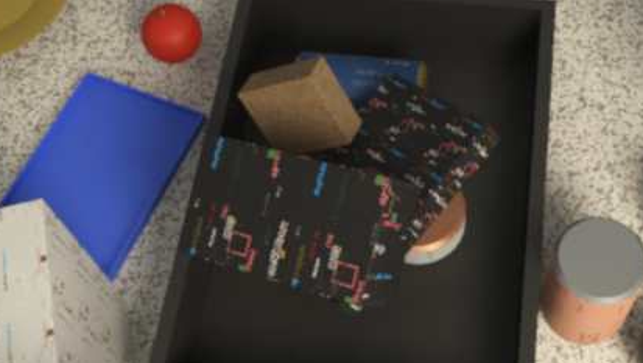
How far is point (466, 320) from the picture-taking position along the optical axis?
2.735 ft

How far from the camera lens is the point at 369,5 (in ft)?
3.037

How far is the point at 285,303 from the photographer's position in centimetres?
85.9

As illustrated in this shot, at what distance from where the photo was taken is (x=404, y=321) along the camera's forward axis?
0.839 m

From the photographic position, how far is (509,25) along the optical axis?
3.007 feet

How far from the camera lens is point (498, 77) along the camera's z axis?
942mm

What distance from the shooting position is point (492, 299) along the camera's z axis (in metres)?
0.839

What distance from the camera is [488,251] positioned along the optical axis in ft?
2.822
